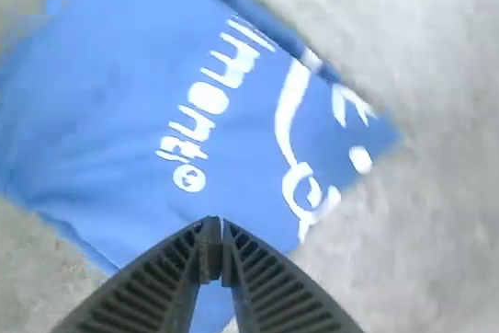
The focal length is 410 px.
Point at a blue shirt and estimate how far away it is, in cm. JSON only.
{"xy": [128, 107], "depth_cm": 21.9}
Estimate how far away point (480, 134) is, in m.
0.23
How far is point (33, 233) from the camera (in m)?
0.23
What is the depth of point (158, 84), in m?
0.22
